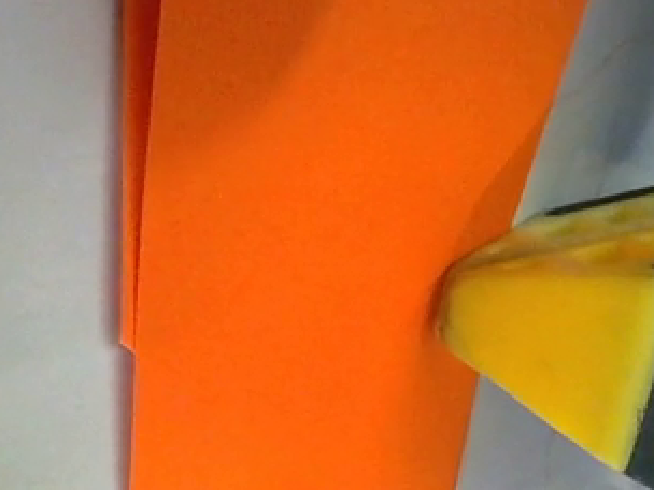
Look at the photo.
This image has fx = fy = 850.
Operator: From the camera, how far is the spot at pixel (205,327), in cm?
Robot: 11.4cm
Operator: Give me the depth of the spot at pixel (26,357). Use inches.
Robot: 3.7in
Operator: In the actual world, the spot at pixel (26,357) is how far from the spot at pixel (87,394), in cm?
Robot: 1.2cm
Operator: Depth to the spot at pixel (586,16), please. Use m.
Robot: 0.171m
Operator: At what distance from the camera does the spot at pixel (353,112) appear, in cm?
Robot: 12.3cm
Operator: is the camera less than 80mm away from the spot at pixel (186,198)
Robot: no
